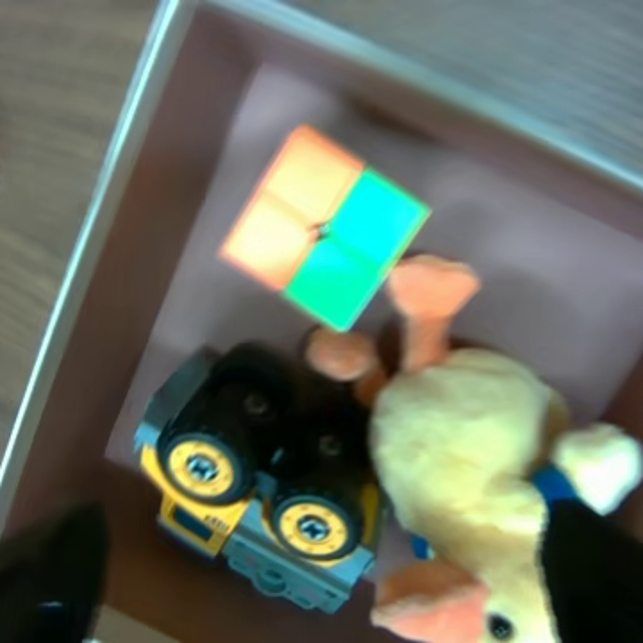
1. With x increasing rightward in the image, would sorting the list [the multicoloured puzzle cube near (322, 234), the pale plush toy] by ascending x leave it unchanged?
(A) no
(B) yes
B
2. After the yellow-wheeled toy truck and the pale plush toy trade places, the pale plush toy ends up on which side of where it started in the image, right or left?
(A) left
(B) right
A
